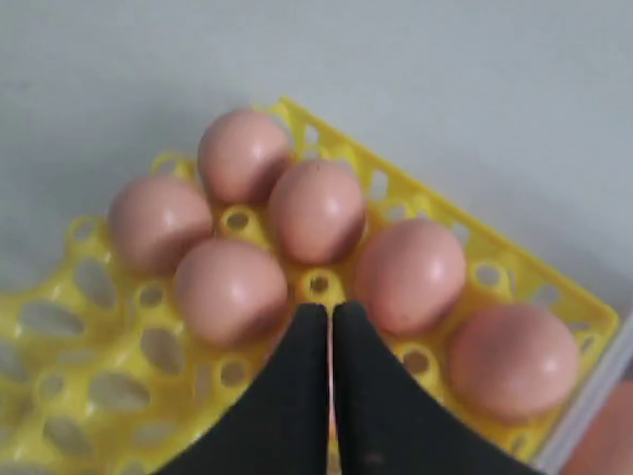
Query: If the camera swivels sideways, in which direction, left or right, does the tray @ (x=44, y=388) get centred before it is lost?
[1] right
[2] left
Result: 2
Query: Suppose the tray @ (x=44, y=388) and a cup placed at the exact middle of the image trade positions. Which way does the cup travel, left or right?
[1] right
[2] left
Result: 2
